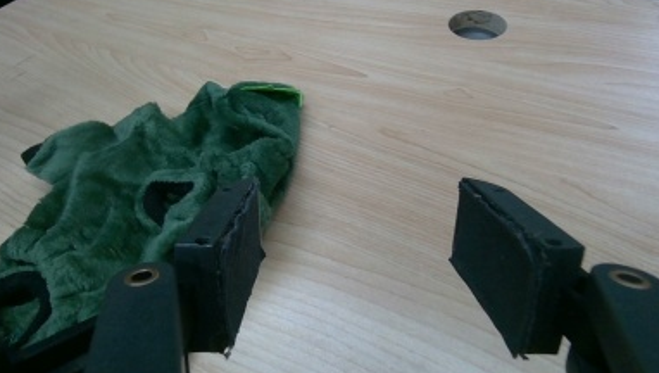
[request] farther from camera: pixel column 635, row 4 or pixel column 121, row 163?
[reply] Of pixel column 635, row 4 and pixel column 121, row 163, the one farther from the camera is pixel column 635, row 4.
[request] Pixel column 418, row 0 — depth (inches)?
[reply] The distance between the camera and pixel column 418, row 0 comes out to 15in.
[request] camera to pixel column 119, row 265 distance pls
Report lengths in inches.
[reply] The depth of pixel column 119, row 265 is 8in.
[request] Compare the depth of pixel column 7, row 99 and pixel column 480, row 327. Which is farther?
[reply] Of pixel column 7, row 99 and pixel column 480, row 327, the more distant from the viewpoint is pixel column 7, row 99.
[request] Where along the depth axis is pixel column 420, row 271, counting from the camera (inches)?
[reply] The camera sees pixel column 420, row 271 at a depth of 8in.
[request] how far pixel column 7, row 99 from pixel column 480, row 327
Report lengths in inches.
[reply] Measured in 3D, the distance from pixel column 7, row 99 to pixel column 480, row 327 is 17in.
